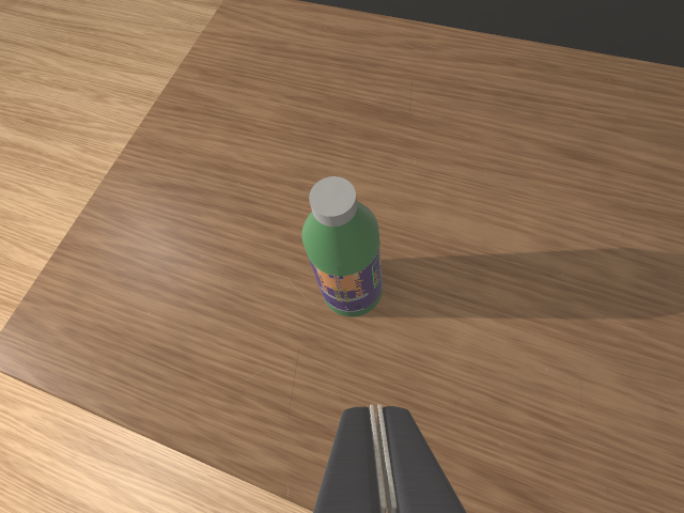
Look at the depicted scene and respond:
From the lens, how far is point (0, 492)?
1.23 meters

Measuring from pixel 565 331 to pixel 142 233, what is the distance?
414mm

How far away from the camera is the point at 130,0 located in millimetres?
2021

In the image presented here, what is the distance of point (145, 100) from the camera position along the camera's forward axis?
1.77 m

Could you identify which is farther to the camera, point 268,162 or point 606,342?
point 268,162

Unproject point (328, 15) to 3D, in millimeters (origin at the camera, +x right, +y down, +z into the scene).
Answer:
(-17, -303, 615)

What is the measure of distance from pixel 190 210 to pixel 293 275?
13.6cm

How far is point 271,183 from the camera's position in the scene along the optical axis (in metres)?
0.51

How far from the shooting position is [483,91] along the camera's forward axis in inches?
21.18

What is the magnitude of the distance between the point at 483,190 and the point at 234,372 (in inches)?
11.52

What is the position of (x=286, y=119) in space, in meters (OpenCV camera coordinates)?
(-0.062, -0.154, 0.549)

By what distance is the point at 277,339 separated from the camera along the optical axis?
44.0 cm

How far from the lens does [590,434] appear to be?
381 millimetres

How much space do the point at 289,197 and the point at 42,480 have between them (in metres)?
1.19

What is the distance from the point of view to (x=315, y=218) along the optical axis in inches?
12.61

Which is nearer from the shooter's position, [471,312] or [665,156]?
[471,312]

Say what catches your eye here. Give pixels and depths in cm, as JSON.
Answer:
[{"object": "bottle", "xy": [343, 248], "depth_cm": 33.3}]
